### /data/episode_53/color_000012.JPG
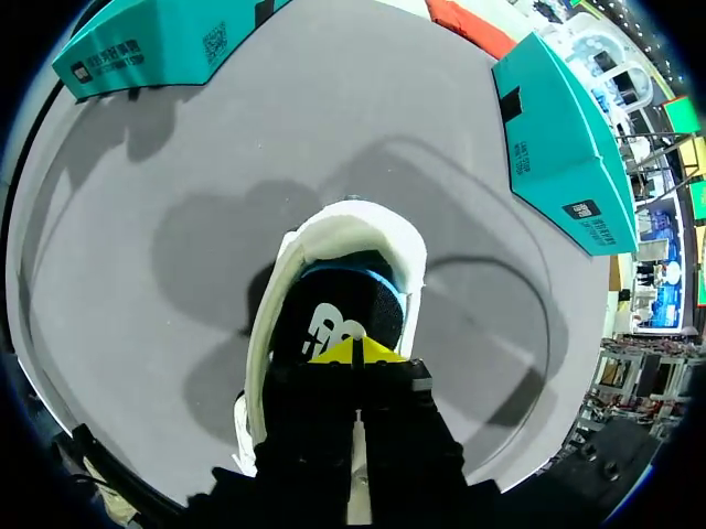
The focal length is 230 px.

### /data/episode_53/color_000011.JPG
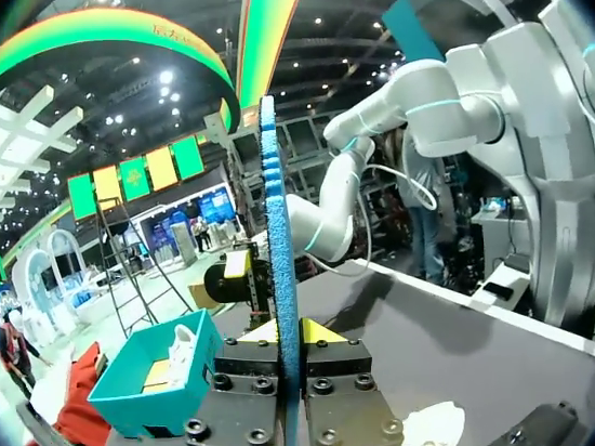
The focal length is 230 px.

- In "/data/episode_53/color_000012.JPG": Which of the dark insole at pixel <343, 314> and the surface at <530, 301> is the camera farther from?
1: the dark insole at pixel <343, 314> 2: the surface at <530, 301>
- 2: the surface at <530, 301>
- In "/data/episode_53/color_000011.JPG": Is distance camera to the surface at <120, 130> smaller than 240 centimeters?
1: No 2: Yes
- 1: No
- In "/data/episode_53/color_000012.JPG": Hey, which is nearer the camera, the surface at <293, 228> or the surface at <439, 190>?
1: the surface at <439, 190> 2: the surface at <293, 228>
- 2: the surface at <293, 228>
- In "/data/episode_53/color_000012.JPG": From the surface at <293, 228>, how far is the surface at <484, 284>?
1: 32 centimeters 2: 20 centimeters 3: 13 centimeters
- 2: 20 centimeters
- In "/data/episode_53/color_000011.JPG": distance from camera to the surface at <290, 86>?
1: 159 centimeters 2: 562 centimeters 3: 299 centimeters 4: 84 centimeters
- 2: 562 centimeters
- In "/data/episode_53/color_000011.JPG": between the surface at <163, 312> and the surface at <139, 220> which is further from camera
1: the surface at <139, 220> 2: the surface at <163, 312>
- 1: the surface at <139, 220>
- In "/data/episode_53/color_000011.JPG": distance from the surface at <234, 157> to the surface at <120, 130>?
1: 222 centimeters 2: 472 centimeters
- 2: 472 centimeters
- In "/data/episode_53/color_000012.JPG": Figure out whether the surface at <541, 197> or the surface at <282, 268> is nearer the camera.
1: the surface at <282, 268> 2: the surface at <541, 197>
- 1: the surface at <282, 268>
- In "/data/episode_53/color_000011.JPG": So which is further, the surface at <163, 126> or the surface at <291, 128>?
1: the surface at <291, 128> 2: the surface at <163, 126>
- 2: the surface at <163, 126>
